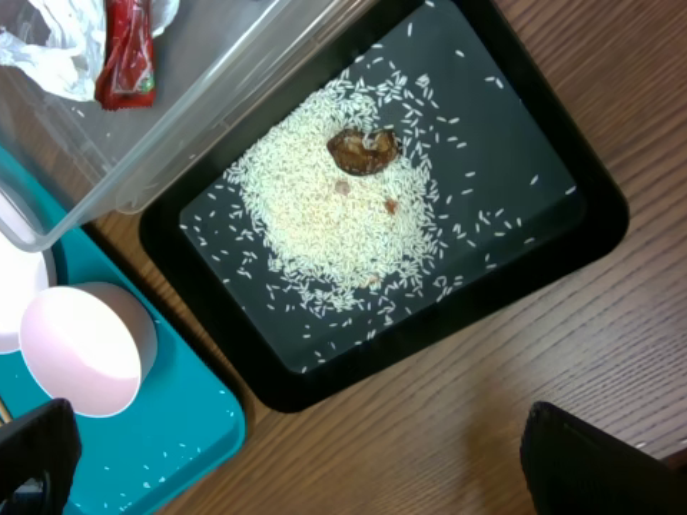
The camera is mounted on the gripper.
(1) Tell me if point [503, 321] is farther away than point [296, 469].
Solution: No
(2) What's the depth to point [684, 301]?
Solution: Looks like 30.8 cm.
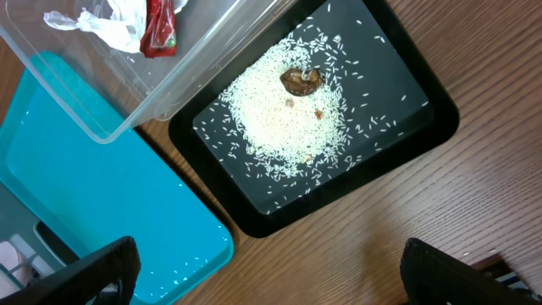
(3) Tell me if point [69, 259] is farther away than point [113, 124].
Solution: Yes
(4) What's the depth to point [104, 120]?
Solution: Looks like 40.1 cm.
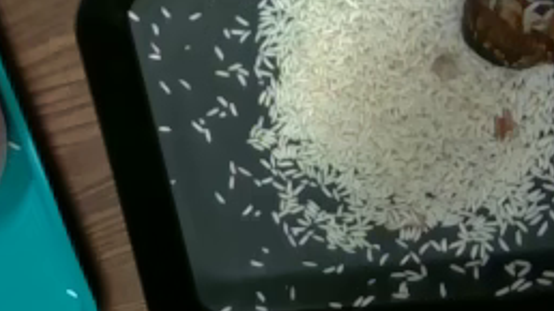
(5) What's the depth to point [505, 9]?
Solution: Looks like 28.3 cm.
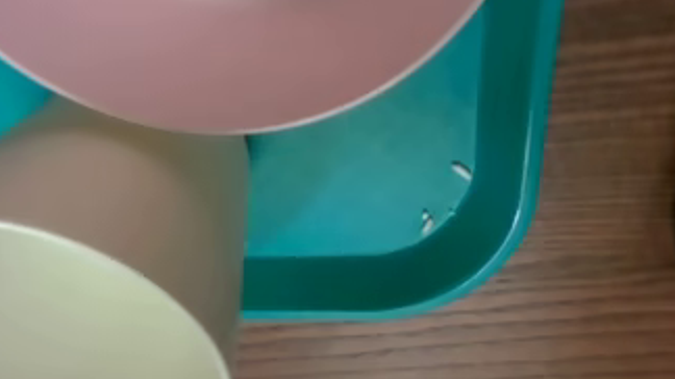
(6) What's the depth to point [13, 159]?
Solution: Looks like 13.1 cm.
